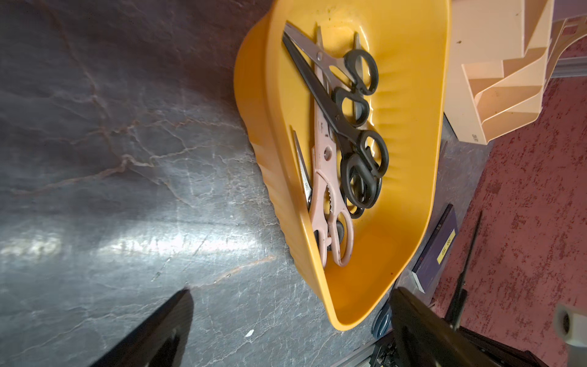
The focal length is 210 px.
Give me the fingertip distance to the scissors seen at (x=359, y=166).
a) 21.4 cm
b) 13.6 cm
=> b
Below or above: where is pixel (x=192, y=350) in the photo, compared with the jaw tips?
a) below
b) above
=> a
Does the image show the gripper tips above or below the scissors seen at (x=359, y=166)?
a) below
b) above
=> a
